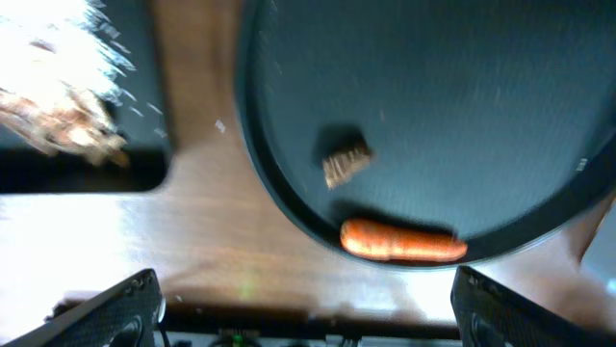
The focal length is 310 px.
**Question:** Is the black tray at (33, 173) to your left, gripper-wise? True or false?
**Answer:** True.

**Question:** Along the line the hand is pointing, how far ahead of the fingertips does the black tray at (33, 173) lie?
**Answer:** The black tray at (33, 173): 169 mm.

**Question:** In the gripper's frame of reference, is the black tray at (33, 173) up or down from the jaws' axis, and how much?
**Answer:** It's 44 mm down.

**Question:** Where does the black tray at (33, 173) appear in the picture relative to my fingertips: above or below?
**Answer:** In the picture, the black tray at (33, 173) is above the fingertips.

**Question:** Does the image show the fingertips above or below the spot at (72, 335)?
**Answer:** In the image, the fingertips are above the spot at (72, 335).

